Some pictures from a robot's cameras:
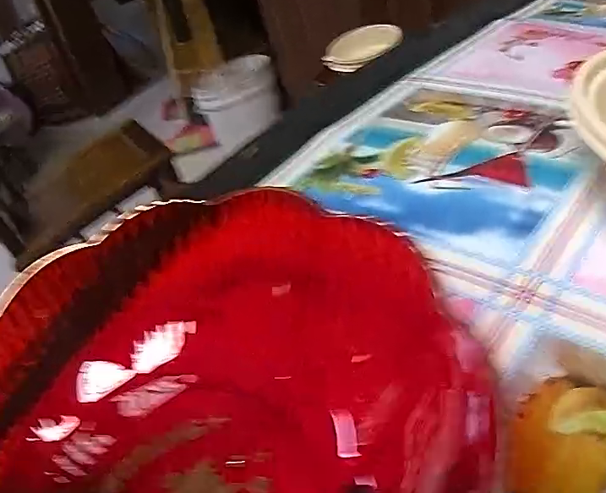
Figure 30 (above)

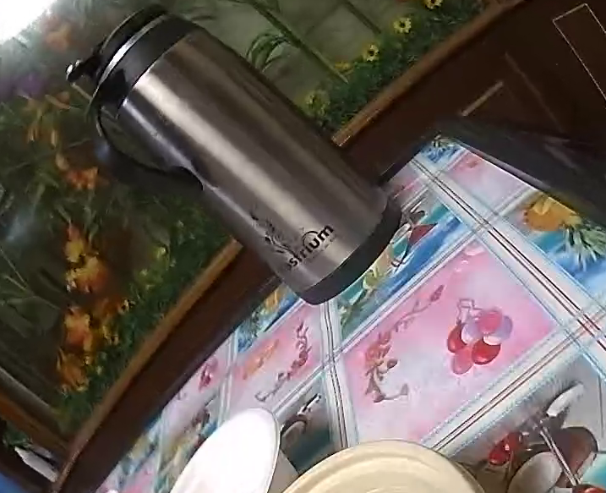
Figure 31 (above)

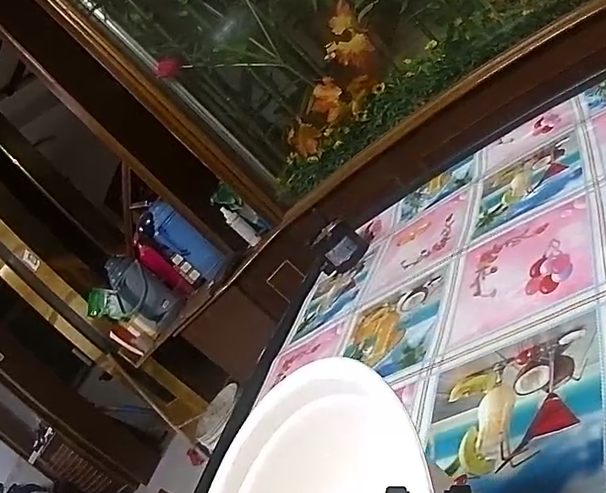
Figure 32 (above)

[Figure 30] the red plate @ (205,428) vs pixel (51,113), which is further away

Pixel (51,113)

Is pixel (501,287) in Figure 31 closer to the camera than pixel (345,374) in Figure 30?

No

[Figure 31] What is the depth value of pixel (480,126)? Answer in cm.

47.9 centimetres

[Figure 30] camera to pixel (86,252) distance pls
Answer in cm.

19.2 centimetres

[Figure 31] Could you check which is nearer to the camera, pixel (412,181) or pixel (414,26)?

Pixel (412,181)

